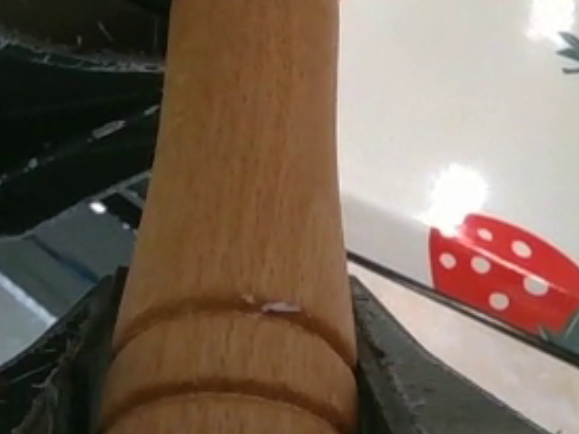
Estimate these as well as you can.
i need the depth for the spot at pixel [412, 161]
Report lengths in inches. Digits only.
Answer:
14.3
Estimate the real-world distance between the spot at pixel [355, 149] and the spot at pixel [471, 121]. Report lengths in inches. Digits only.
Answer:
2.2
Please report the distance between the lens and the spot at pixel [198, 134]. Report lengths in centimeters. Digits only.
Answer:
13.4
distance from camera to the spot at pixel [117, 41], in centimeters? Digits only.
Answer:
15.6
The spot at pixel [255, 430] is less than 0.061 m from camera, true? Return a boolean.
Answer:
false
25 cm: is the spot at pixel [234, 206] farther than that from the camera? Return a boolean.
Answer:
false
